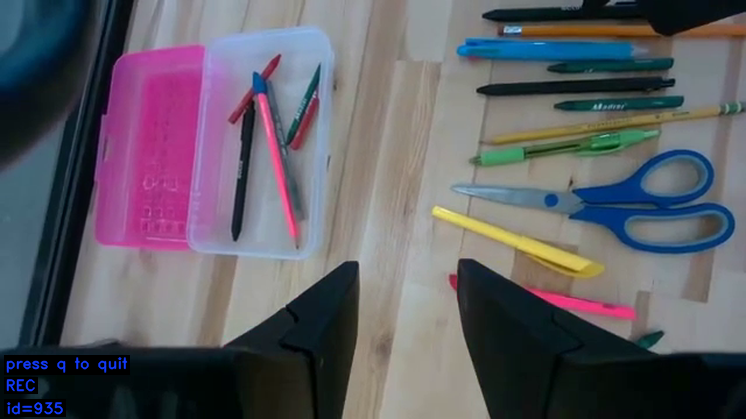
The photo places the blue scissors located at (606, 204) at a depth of 29.1 centimetres.
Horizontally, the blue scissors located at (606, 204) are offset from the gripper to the right.
